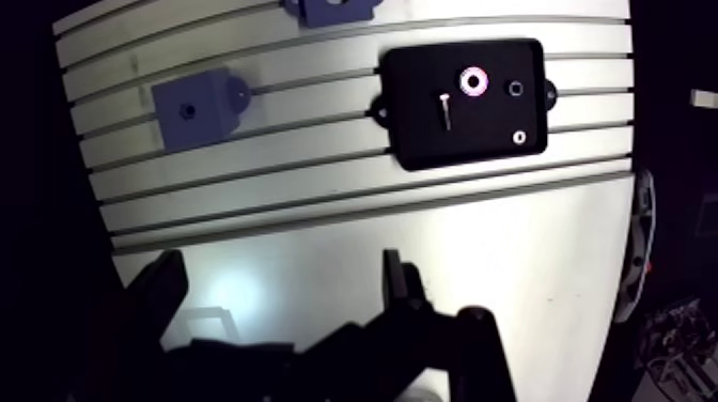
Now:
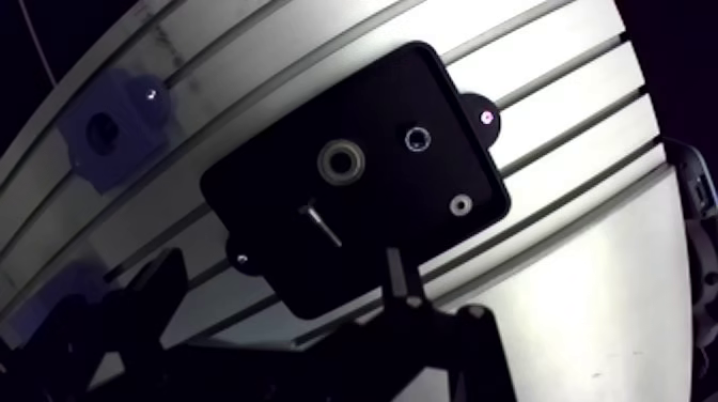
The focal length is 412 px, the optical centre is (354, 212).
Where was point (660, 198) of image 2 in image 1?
[620, 188]
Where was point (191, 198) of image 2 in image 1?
[366, 61]
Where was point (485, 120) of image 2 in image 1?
[549, 96]
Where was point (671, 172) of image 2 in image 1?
[632, 176]
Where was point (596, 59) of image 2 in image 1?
[612, 94]
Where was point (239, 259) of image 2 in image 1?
[380, 113]
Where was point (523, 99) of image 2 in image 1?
[570, 96]
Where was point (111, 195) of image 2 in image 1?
[305, 33]
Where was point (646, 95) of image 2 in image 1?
[630, 127]
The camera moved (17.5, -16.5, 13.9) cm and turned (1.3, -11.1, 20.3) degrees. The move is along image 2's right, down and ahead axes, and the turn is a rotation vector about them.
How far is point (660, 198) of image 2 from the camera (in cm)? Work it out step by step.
Match in image 1: (620, 188)
Lens distortion: too large to triangulate
Depth by eye ≈ 30.2 cm
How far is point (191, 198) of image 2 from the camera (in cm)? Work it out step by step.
Match in image 1: (366, 61)
Lens distortion: too large to triangulate
Depth by eye ≈ 31.9 cm
